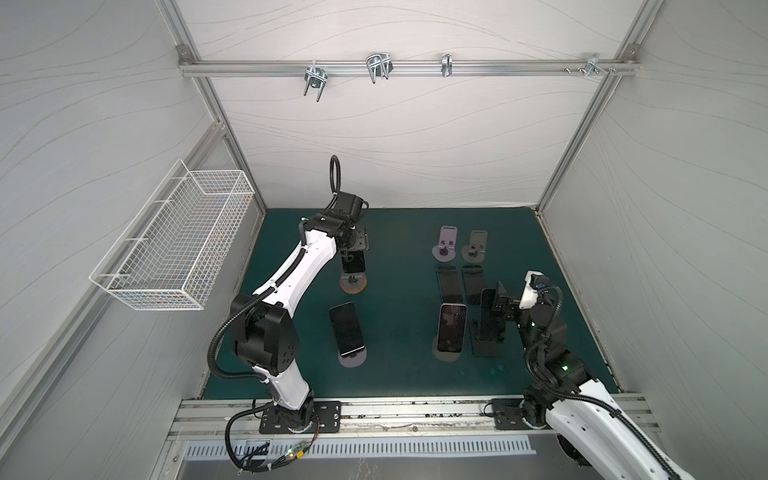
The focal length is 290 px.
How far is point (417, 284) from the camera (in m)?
1.006
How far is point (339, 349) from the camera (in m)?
0.783
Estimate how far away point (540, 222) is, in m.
1.236
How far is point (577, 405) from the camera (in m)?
0.550
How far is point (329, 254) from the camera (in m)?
0.589
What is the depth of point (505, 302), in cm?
72.0
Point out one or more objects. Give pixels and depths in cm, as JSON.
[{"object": "phone from grey stand", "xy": [471, 274], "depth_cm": 103.7}, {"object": "phone on lilac stand", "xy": [451, 289], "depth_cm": 99.3}, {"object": "front middle grey stand", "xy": [449, 357], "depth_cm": 85.2}, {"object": "front left phone", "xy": [350, 338], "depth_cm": 79.8}, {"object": "front left grey stand", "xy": [355, 360], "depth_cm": 84.9}]
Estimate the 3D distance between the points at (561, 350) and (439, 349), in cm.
30.9
